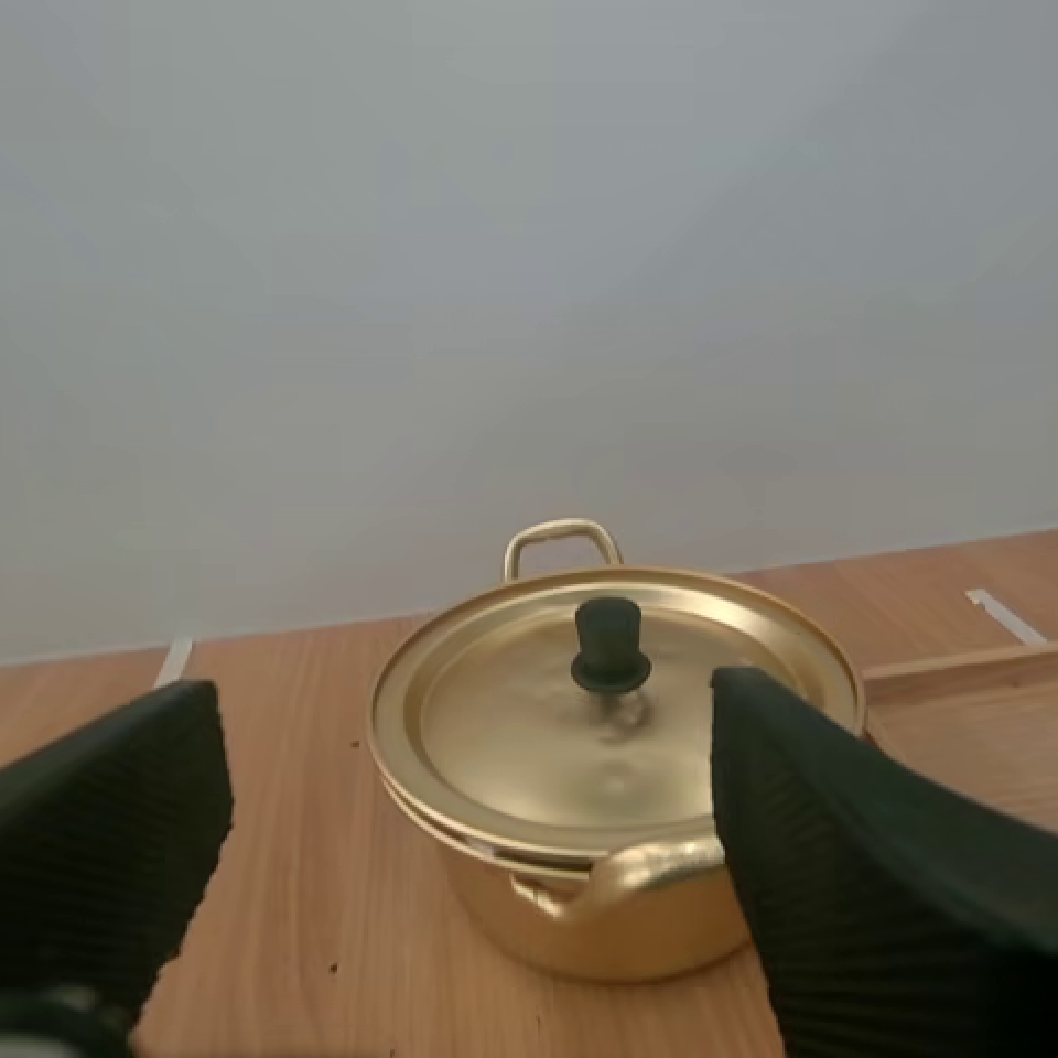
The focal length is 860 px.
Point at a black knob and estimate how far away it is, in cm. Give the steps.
Location: (609, 644)
Edge pixels: (610, 598), (610, 695)
Size in the image = 695 − 598 = 97 px
Physical size ≈ 3.3 cm
Depth = focal length × physical size / size in the image = 860 × 3.3 / 97 = 29.3 cm
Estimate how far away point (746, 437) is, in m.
0.491
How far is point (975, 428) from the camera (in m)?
0.510
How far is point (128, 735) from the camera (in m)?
0.096
